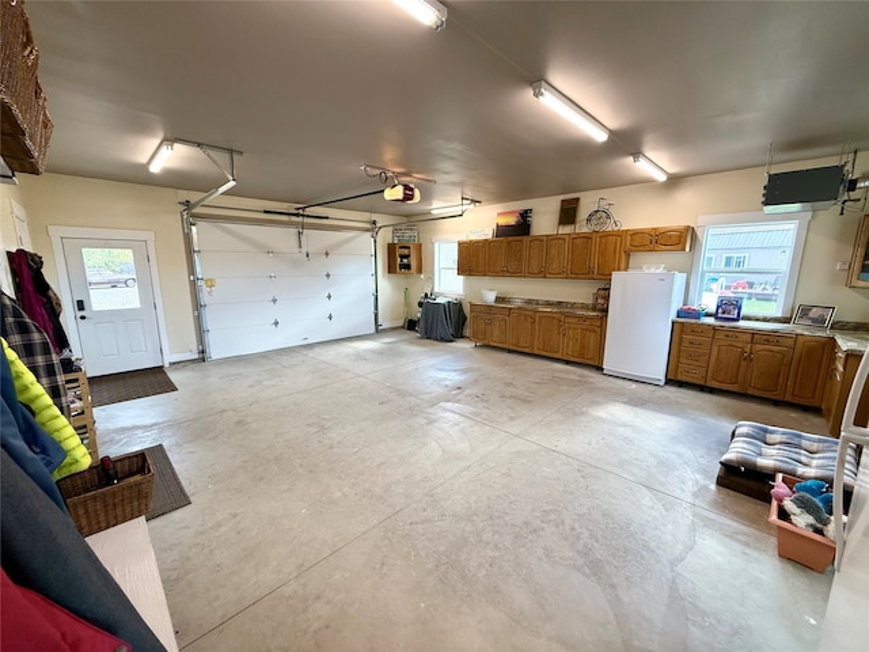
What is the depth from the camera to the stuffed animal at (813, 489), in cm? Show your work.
Edges: (794, 483), (827, 491)
Actual size parallel to the image plane ≈ 20.4 cm
Size in the image = √((827 − 794)² + (491 − 483)²) = 34 px
Focal length ≈ 350 px
Distance = focal length × actual size ÷ size in the image = 350 × 20.4 ÷ 34 = 210.0 cm
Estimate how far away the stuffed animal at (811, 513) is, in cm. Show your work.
Edges: (782, 502), (833, 522)
Actual size parallel to the image plane ≈ 29.7 cm
Size in the image = √((833 − 782)² + (522 − 502)²) = 55 px
Distance = focal length × actual size ÷ size in the image = 350 × 29.7 ÷ 55 = 189.0 cm
